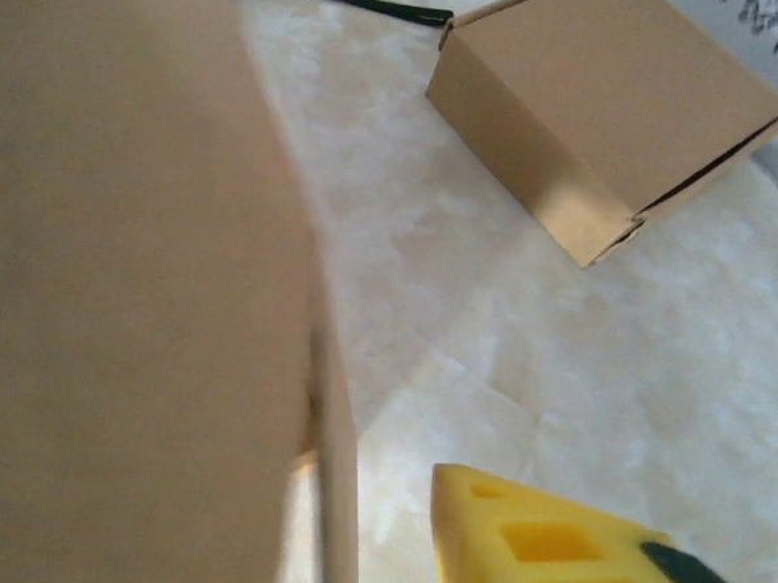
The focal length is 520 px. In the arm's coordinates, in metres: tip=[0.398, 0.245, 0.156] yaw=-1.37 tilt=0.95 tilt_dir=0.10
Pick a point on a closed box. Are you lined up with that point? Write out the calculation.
Closed box: at (600, 107)
Going straight down, the gripper lands at: (312, 537)
Offset right in the image ≈ 0.144 m
Offset up in the image ≈ 0.207 m
Image right, in the arm's axes = (cos(yaw), sin(yaw)) = (cos(-1.37), sin(-1.37)) = (0.199, -0.980)
Image up, in the arm's axes = (-sin(yaw), cos(yaw)) = (0.980, 0.199)
Move = offset right · image right + offset up · image up = 0.144 · (0.199, -0.980) + 0.207 · (0.980, 0.199) = (0.232, -0.100) m
Goal = tip + move = (0.398, 0.245) + (0.232, -0.100) = (0.630, 0.145) m
Distance to move = √(0.232² + (-0.100)²) = 0.253 m
Lined up (within 0.02 m)? 0.253 ≥ 0.02, so no
